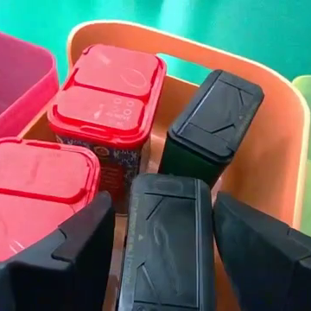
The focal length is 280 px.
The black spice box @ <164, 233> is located 1.6 cm from the end effector's fingertips.
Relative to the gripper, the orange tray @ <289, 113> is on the right.
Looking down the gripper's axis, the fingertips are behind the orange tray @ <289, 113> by 4.9 cm.
